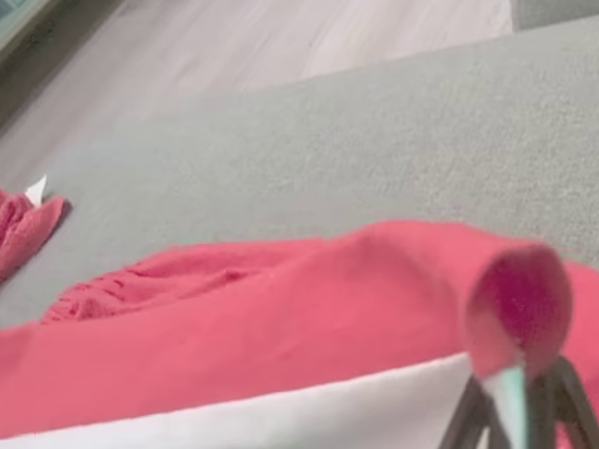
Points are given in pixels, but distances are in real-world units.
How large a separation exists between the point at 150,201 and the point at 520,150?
0.257 metres

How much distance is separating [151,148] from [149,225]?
10.9cm

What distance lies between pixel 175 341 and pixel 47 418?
0.135 feet

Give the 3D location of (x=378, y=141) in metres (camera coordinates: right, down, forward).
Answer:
(0.040, -0.042, 0.386)

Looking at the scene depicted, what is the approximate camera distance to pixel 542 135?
1.009 ft

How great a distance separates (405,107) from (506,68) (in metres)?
0.057

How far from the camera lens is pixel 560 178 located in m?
0.279

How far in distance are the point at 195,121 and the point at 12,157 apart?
163.1cm

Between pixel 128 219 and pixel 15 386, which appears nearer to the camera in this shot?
pixel 15 386

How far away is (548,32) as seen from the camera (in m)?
0.391

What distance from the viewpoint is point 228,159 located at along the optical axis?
18.80 inches

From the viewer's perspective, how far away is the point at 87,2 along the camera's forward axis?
273.3 centimetres

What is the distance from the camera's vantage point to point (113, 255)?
466 millimetres

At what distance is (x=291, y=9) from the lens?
171.8 centimetres

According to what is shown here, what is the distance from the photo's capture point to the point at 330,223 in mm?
350

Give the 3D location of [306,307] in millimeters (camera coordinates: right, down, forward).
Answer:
(2, 20, 186)

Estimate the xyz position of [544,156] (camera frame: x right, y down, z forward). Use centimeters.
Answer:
(9.9, -3.0, 29.6)

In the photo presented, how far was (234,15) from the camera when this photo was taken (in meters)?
1.885

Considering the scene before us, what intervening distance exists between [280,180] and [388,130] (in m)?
0.064
